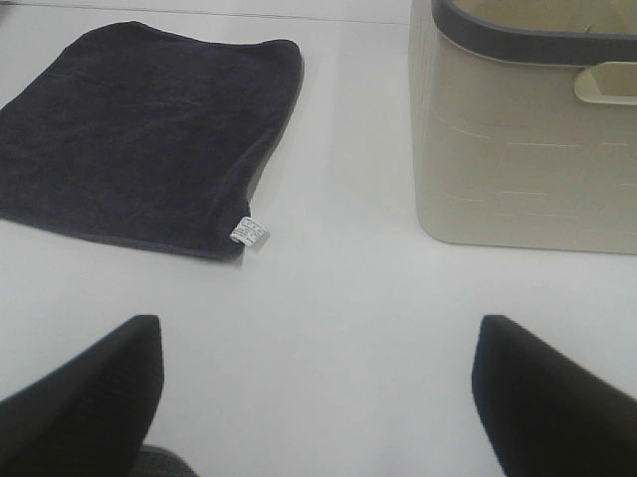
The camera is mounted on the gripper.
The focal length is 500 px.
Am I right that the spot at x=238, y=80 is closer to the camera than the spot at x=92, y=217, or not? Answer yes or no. no
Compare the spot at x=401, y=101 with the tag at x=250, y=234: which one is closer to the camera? The tag at x=250, y=234.
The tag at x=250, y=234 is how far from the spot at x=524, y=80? Around 0.245 m, point to point.
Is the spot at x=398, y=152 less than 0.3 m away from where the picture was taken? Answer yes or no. no
